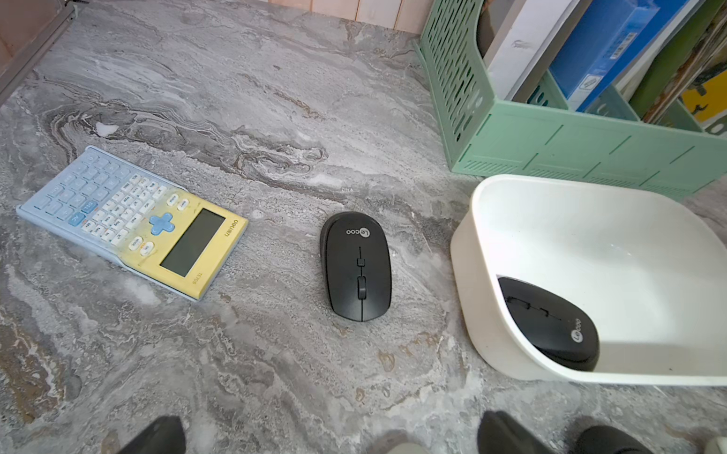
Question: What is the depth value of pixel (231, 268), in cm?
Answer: About 25.6 centimetres from the camera.

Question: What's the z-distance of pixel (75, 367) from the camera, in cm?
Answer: Around 19.0 centimetres.

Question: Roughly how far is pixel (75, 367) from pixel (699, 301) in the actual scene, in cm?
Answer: Roughly 51.3 centimetres.

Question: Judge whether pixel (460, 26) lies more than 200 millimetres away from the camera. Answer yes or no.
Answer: yes

